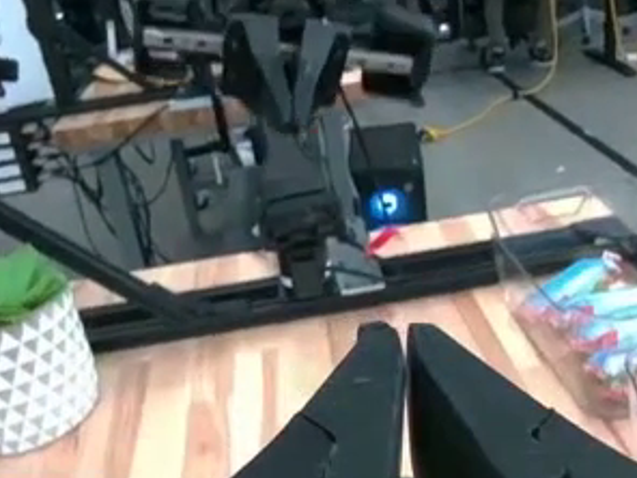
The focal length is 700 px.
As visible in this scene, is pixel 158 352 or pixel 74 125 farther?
pixel 74 125

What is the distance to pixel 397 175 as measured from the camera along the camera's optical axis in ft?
7.11

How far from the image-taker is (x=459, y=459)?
74 millimetres

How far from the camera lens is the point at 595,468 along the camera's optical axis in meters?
0.06

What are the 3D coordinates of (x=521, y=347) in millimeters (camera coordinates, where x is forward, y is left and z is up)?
(667, -197, -105)

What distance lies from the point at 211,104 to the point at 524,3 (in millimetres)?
3702

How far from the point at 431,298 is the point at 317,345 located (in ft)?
0.46

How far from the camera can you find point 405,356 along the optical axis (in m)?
0.09

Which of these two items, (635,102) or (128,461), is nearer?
(128,461)

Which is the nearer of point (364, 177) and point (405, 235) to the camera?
point (405, 235)

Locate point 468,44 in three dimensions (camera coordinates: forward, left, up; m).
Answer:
(5.129, -1.110, 1.438)

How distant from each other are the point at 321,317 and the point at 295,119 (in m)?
0.41

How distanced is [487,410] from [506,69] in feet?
16.74

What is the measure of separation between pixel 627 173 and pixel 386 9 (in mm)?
2932

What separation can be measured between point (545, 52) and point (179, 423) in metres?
4.79

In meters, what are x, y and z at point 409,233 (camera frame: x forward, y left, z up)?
(0.906, -0.120, 0.007)

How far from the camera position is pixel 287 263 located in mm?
762

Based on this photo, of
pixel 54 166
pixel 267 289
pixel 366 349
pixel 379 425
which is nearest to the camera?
pixel 379 425

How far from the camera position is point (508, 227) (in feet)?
2.89

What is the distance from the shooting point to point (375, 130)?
97.67 inches

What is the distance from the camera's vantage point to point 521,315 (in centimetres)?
71.0

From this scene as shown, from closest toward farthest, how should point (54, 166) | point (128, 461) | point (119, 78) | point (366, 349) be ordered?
point (366, 349)
point (128, 461)
point (54, 166)
point (119, 78)

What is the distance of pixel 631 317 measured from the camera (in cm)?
63.7
